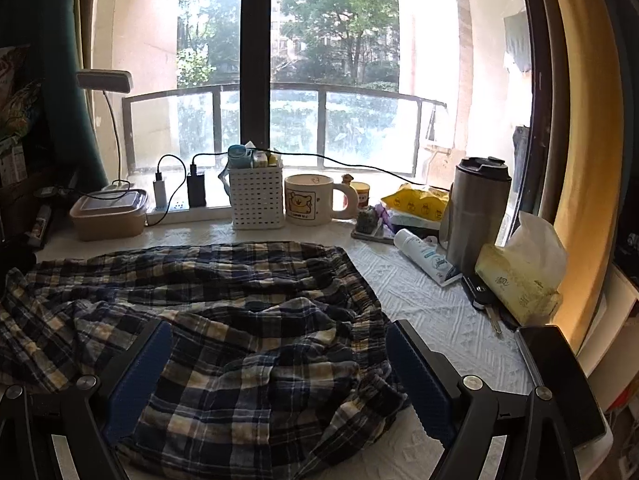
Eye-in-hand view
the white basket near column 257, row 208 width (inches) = 3.7
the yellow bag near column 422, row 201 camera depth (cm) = 47.0
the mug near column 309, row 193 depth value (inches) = 20.0
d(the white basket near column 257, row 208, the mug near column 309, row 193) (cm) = 9.7
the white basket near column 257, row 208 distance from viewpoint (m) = 0.511
